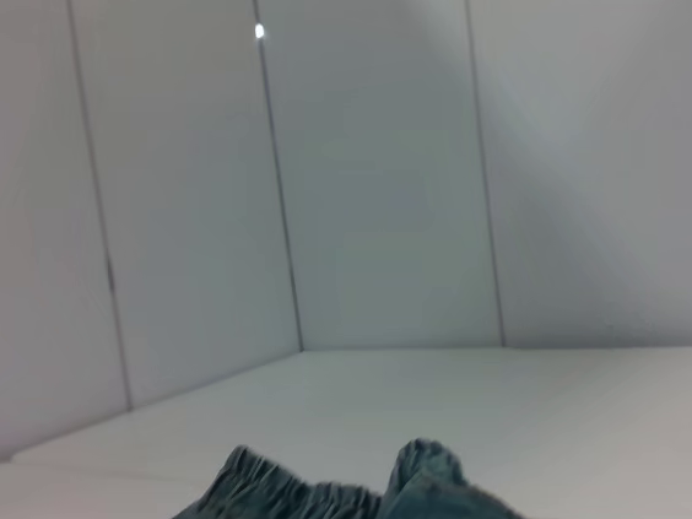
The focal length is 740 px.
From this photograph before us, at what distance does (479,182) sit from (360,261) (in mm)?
254

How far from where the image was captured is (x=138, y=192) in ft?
3.564

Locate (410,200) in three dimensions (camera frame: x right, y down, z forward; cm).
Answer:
(10.5, -9.6, 121.5)

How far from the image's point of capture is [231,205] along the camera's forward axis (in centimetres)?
123.3

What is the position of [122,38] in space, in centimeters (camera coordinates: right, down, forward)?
(-32.1, -31.7, 108.2)

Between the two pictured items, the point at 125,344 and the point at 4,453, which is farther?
the point at 125,344

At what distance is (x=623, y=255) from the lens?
1.050 metres

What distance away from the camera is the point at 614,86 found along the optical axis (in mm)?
1031

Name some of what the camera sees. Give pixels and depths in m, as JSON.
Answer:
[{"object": "plain panelled wall", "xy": [380, 158], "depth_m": 1.237}]

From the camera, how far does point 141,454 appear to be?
82.2cm

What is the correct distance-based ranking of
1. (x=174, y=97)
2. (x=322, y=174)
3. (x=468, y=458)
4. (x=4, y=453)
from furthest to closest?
(x=322, y=174), (x=174, y=97), (x=4, y=453), (x=468, y=458)

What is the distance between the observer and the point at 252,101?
128.7 cm

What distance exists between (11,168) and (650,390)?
799 mm

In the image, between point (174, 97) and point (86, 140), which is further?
point (174, 97)

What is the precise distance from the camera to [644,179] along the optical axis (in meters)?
1.022

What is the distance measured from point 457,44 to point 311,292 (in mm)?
493

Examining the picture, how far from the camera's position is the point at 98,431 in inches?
38.09

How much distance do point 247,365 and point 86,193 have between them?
396 mm
